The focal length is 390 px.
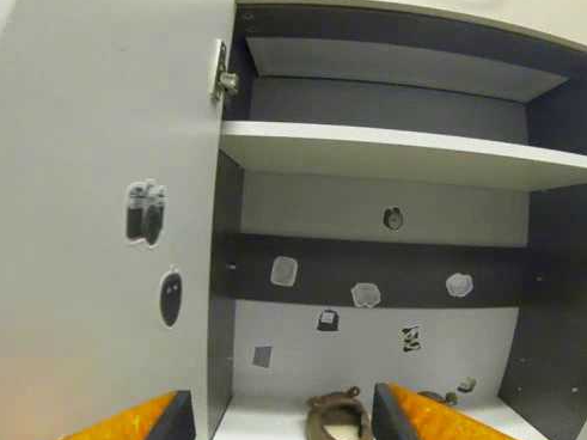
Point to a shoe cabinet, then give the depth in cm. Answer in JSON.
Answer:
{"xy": [415, 154], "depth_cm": 39.9}

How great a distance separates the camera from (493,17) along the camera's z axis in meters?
0.338

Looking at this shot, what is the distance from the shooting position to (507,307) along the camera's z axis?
596mm

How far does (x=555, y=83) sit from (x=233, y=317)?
2.160 ft

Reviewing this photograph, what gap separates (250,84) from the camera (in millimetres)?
576

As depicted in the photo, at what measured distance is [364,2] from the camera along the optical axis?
0.353 metres

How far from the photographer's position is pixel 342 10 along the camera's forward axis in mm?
369

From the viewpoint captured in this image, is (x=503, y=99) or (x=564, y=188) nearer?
(x=564, y=188)

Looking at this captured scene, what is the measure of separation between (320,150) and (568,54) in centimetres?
37.3

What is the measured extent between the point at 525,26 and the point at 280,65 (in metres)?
0.362

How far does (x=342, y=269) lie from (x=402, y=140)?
0.995 ft

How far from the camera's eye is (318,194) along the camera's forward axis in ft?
1.984

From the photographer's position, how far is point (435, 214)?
604mm

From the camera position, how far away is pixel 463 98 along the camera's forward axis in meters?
0.595

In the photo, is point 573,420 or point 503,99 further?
point 503,99

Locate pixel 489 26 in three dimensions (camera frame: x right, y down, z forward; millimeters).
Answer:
(233, -257, 353)

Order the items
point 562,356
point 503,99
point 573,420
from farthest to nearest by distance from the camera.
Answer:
point 503,99 → point 562,356 → point 573,420

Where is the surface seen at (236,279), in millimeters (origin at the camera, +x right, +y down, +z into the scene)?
(-90, 106, 589)
